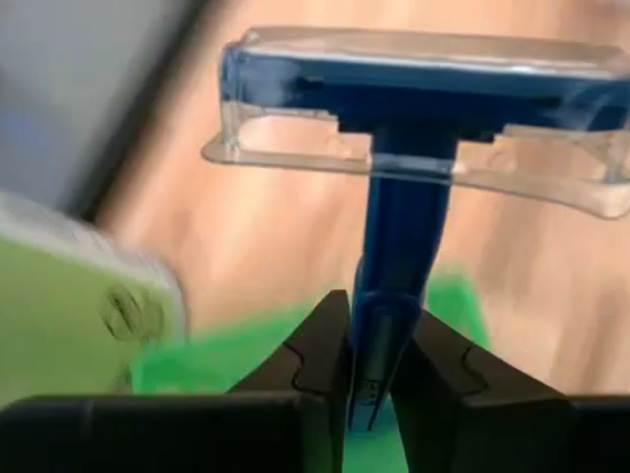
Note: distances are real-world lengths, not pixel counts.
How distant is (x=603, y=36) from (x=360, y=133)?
25.2 centimetres

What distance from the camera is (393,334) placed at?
73mm

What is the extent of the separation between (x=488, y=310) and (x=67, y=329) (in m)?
0.189

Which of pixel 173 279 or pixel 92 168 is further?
pixel 92 168

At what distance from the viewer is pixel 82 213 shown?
293 mm

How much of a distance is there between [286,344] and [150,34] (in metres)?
0.318

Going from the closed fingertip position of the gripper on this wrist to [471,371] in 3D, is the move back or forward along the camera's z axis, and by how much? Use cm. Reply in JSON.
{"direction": "back", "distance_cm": 4.5}

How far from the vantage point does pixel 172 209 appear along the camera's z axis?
0.278m

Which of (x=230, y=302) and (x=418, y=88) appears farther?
(x=230, y=302)

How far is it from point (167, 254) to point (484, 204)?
0.189 metres

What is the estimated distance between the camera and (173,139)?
11.67 inches

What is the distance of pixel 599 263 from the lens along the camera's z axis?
0.193 m

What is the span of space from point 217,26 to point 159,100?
70mm

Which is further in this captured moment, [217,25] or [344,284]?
[217,25]

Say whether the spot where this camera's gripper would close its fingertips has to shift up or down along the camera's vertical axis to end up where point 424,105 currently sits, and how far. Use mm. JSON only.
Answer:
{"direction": "up", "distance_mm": 35}

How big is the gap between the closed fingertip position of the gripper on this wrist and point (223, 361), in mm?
105

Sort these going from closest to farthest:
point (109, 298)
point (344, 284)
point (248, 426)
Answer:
point (248, 426)
point (109, 298)
point (344, 284)

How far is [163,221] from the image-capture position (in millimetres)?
277

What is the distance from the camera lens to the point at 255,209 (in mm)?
259

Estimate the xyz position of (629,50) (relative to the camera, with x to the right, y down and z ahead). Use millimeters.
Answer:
(168, -99, 220)

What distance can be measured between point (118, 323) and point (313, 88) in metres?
0.193

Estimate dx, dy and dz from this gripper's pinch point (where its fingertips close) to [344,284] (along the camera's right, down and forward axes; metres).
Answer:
(0.003, 0.006, 0.118)

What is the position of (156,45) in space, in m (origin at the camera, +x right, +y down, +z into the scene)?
(-0.116, -0.140, 0.314)

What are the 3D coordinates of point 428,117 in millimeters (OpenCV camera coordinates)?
(13, -14, 50)

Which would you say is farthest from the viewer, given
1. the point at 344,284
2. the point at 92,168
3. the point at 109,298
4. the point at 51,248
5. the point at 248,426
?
the point at 92,168

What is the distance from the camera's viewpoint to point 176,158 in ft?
0.952

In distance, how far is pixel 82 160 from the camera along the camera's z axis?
0.293m
